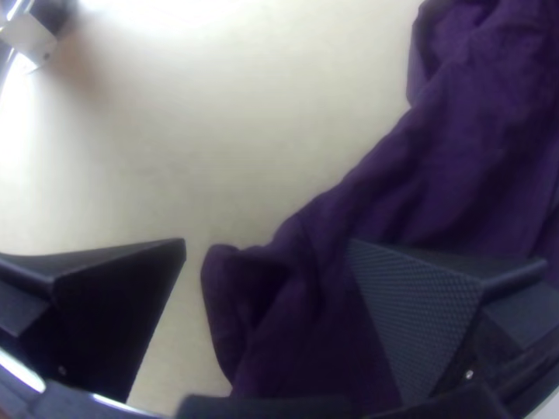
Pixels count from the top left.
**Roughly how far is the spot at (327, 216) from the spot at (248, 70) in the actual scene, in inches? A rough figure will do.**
approx 4 in

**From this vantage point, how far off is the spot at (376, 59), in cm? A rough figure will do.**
Looks like 16 cm.

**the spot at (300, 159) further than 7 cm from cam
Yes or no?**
Yes

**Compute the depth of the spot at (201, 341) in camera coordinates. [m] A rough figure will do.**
The depth is 0.16 m.

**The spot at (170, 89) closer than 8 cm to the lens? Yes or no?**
No

